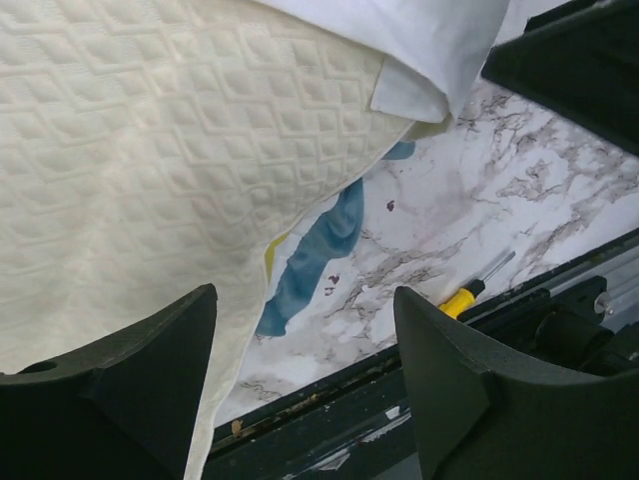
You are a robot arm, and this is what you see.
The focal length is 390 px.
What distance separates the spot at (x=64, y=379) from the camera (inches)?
~2.5 in
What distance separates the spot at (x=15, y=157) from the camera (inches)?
~5.8 in
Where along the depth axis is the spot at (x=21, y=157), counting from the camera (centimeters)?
~14.8 cm
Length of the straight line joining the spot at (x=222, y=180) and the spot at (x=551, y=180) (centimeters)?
~36.8 cm
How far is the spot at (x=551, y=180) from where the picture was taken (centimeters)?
~40.7 cm
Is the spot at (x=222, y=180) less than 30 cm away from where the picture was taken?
Yep
